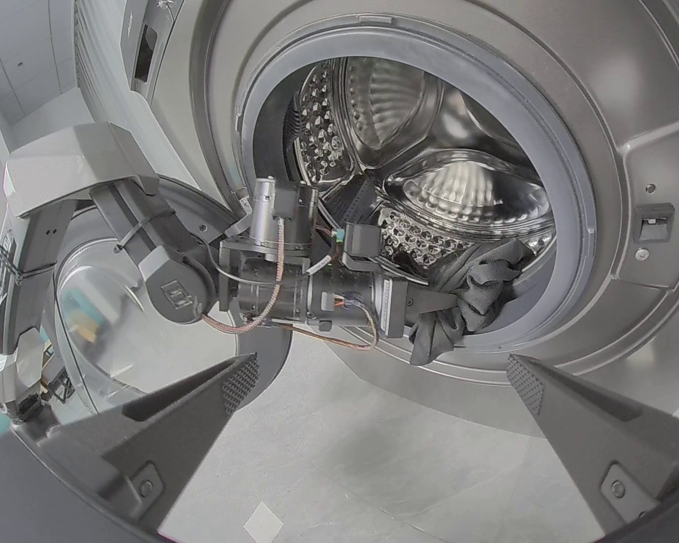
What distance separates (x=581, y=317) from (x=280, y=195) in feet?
0.799

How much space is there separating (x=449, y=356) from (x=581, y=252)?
9.22 inches

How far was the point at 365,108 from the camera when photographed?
17.67 inches

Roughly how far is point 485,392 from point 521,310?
0.178 m

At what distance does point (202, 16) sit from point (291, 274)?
0.724ft

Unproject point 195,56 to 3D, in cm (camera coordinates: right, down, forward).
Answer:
(-13.6, -18.2, 17.7)

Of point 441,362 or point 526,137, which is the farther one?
point 441,362

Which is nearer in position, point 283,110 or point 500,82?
point 500,82

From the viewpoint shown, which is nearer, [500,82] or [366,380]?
[500,82]

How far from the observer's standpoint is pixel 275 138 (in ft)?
0.829

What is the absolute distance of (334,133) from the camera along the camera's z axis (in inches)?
19.62

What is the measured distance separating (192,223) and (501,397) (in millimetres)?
448

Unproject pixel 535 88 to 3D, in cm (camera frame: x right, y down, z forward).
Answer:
(8.1, -7.5, 7.7)

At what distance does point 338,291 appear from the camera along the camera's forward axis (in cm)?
22.4

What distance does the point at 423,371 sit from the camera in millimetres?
375

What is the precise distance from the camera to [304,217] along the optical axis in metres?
0.208

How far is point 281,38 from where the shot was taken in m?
0.130

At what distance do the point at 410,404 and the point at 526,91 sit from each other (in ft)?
2.011

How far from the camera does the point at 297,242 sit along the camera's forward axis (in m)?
0.212

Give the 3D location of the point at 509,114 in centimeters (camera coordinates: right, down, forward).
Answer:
(7.6, -6.9, 9.1)

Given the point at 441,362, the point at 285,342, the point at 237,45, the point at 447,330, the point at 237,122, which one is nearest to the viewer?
the point at 237,45

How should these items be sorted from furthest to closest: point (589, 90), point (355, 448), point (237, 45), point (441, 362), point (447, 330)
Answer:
point (355, 448) → point (441, 362) → point (447, 330) → point (237, 45) → point (589, 90)

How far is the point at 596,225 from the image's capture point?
100mm
